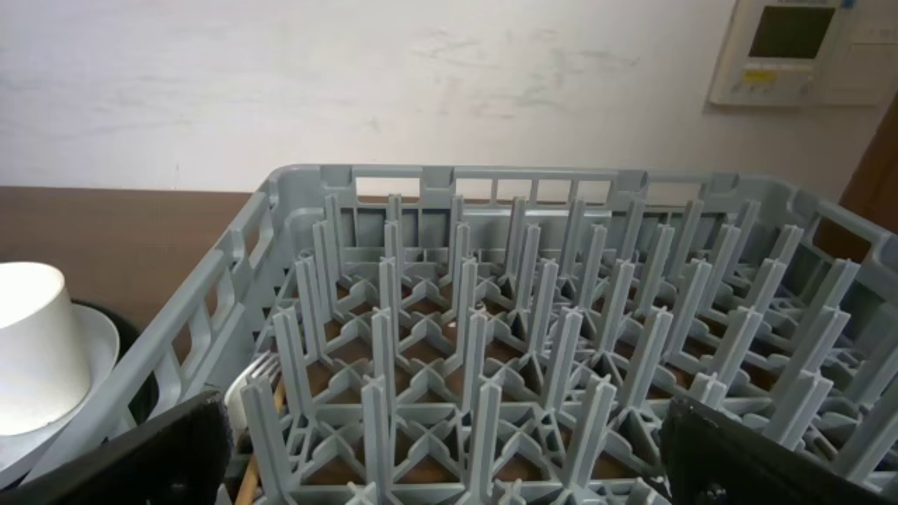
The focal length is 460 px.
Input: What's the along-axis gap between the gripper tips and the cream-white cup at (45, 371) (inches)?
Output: 4.9
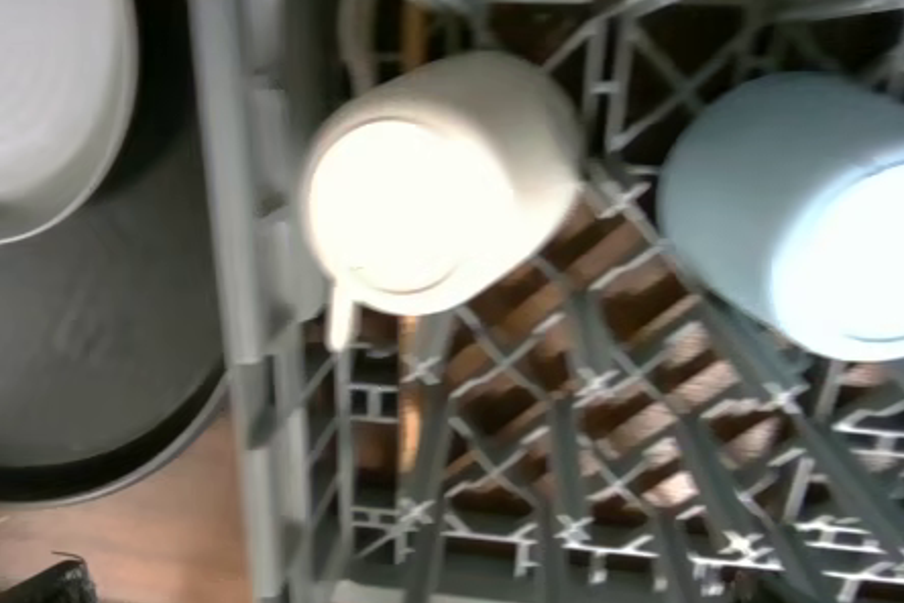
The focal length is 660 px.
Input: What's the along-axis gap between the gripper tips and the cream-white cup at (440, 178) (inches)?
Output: 3.7
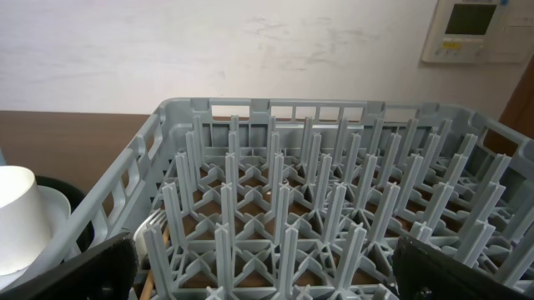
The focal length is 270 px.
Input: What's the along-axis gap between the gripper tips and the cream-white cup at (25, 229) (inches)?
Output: 4.8
